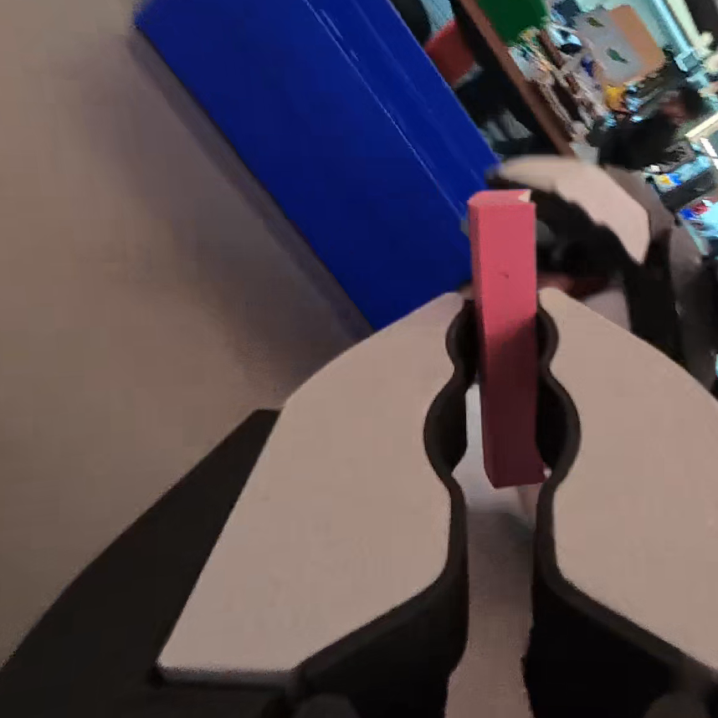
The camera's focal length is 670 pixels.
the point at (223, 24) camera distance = 17 inches
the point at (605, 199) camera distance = 9 inches
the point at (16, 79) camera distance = 14 inches
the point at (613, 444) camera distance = 3 inches
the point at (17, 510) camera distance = 10 inches
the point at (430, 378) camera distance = 4 inches
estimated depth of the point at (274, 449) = 4 inches
